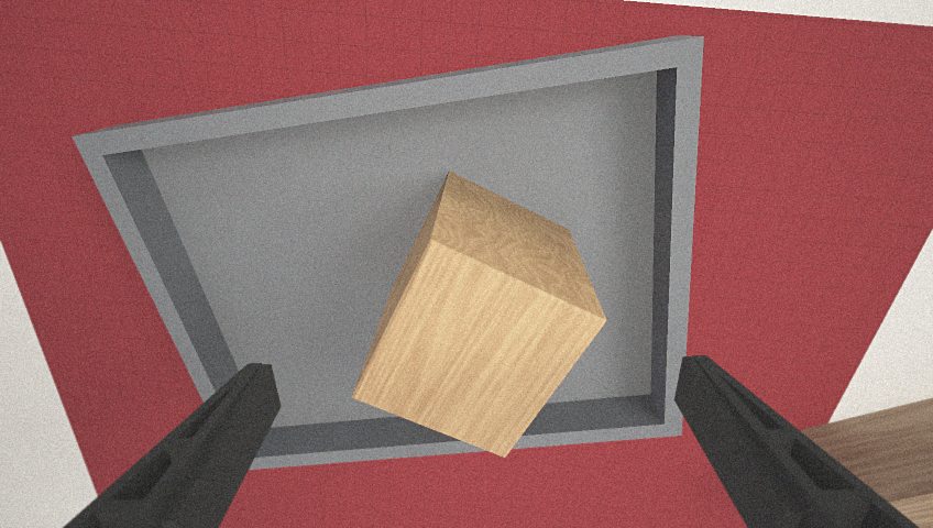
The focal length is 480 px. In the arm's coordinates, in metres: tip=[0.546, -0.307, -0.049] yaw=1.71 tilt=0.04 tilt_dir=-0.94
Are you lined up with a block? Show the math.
Block: at (481, 320)
Going straight down, the gripper lands at: (476, 353)
Offset right in the image ≈ 0.001 m
Offset up in the image ≈ 0.010 m
Image right, in the arm's axes = (cos(yaw), sin(yaw)) = (cos(1.71), sin(1.71)) = (-0.139, 0.990)
Image up, in the arm's axes = (-sin(yaw), cos(yaw)) = (-0.990, -0.139)
Move = offset right × image right + offset up × image up = 0.001 × (-0.139, 0.990) + 0.010 × (-0.990, -0.139) = (-0.010, 0.000) m
New position = tip + move = (0.546, -0.307) + (-0.010, 0.000) = (0.536, -0.307) m
Distance to move = √((-0.010)² + 0.000²) = 0.010 m
Lined up (within 0.02 m)? 0.010 < 0.02, so yes
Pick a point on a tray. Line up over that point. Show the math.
Tray: at (358, 202)
Going straight down, the gripper lands at: (476, 353)
Offset right in the image ≈ -0.044 m
Offset up in the image ≈ 0.019 m
Image right, in the arm's axes = (cos(yaw), sin(yaw)) = (cos(1.71), sin(1.71)) = (-0.139, 0.990)
Image up, in the arm's axes = (-sin(yaw), cos(yaw)) = (-0.990, -0.139)
Move = offset right × image right + offset up × image up = -0.044 × (-0.139, 0.990) + 0.019 × (-0.990, -0.139) = (-0.013, -0.046) m
New position = tip + move = (0.546, -0.307) + (-0.013, -0.046) = (0.533, -0.353) m
Distance to move = √((-0.013)² + (-0.046)²) = 0.048 m
Lined up already (within 0.02 m)? 0.048 ≥ 0.02, so no
